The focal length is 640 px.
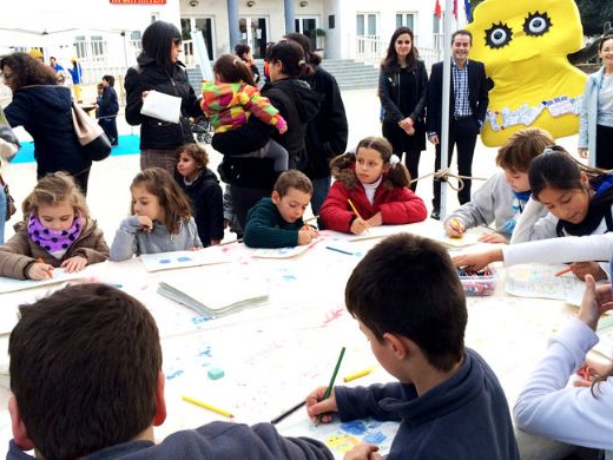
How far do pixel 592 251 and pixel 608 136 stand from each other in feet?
10.2

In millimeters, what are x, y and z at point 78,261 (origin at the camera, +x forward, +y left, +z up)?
(2366, 843, -115)

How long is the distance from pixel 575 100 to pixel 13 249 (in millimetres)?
4952

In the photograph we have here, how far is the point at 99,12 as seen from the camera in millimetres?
10032

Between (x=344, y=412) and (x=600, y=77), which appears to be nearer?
(x=344, y=412)

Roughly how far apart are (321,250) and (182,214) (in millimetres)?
622

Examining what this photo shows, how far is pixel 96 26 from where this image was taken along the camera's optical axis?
10018mm

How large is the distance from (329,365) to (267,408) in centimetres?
25

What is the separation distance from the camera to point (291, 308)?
1.94 m

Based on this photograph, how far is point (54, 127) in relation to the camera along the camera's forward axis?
11.3 ft

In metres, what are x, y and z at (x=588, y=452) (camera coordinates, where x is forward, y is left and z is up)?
(1.49, -0.67, -0.52)

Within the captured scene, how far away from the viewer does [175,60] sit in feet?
12.2

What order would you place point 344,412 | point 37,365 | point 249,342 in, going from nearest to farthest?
point 37,365 < point 344,412 < point 249,342

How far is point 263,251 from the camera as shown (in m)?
2.54

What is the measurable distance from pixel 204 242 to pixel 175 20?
1925cm

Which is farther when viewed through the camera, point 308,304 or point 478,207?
point 478,207

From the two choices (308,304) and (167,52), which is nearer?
(308,304)

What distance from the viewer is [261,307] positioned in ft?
6.43

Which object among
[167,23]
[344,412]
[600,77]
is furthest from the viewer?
[600,77]

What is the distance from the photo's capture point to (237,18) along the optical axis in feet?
74.4

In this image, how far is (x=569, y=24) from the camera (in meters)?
5.59

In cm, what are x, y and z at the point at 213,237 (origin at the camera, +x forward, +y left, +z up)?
(347, 50, -4)

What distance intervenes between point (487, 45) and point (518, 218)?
11.8ft
